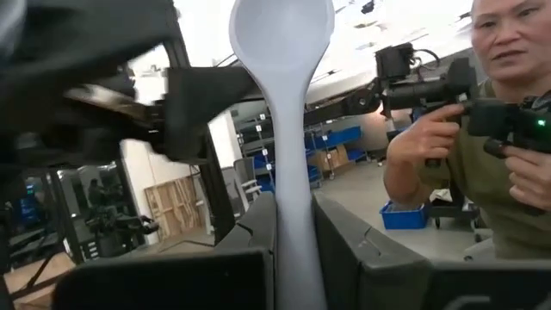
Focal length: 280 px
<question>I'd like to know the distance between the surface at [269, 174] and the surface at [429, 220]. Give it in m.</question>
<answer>approx 2.879 metres</answer>
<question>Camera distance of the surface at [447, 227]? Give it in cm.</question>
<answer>The surface at [447, 227] sits about 267.0 centimetres away.</answer>
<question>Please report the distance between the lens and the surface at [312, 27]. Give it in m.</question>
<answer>Estimated at 0.125 metres.</answer>
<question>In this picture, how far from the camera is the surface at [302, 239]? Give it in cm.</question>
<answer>The camera is 8.9 centimetres from the surface at [302, 239].</answer>
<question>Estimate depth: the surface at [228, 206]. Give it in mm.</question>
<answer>That's 599 millimetres.</answer>
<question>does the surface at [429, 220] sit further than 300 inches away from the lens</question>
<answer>no</answer>
